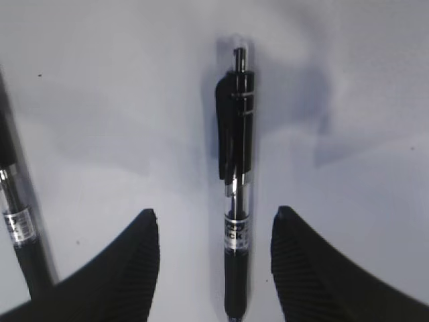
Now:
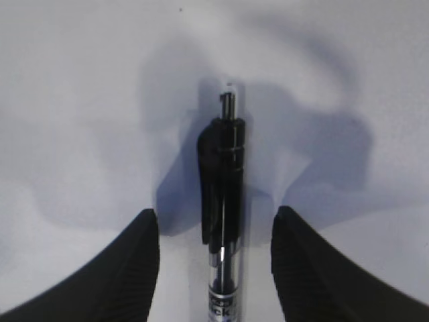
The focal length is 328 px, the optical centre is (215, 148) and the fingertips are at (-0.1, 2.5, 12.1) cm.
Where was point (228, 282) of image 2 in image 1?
[240, 210]
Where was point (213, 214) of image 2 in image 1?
[228, 153]
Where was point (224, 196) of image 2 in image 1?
[237, 135]
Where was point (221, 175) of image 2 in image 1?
[234, 117]
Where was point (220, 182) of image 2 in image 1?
[234, 123]
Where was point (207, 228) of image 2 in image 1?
[223, 165]
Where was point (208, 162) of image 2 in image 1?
[224, 107]
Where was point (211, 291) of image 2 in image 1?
[226, 218]
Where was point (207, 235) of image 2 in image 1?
[223, 171]
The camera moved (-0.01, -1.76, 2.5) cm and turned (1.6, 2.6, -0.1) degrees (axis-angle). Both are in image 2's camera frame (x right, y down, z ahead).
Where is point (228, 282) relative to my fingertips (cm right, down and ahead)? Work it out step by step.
Match in image 1: (240, 210)
Lens distortion: small
Without the rotation = (240, 210) rotated by (-1.6, -2.6, 0.1) degrees = (225, 219)
Disparity in y = 219 - 282 = -63 px
Pixels from centre = 219 - 148 = 71 px
Depth = (focal length * move down - pixels from centre * move ahead) / disparity = (328 * (-1.76) - 71 * 2.5) / (-63) = (-577.28 - 177.5) / (-63) = -754.78 / (-63) = 12.0 cm
Right of the camera = (x - centre x) * depth / focal length = (228 - 215) * 12.0 / 328 = 0.5 cm
Down from the camera = (y - centre y) * depth / focal length = (282 - 148) * 12.0 / 328 = 4.9 cm
From the fingertips = (right, down, depth) - fingertips = (0.5, 4.9, 12.0) - (-0.1, 2.5, 12.1) = (0.6, 2.4, -0.1) cm
If I closed now, would that point be between the fingertips? no
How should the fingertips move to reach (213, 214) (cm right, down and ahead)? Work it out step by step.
Match in image 1: (228, 153)
Lens distortion: small
Without the rotation = (228, 153) rotated by (-1.6, -2.6, 0.1) degrees = (213, 162)
Disparity in y = 162 - 214 = -52 px
Pixels from centre = 162 - 148 = 14 px
Depth = (focal length * move down - pixels from centre * move ahead) / disparity = (328 * (-1.76) - 14 * 2.5) / (-52) = (-577.28 - 35) / (-52) = -612.28 / (-52) = 11.8 cm
Right of the camera = (x - centre x) * depth / focal length = (213 - 215) * 11.8 / 328 = -0.1 cm
Down from the camera = (y - centre y) * depth / focal length = (214 - 148) * 11.8 / 328 = 2.4 cm
From the fingertips = (right, down, depth) - fingertips = (-0.1, 2.4, 11.8) - (-0.1, 2.5, 12.1) = (0.0, -0.1, -0.3) cm
If I closed now, would that point be between the fingertips? yes
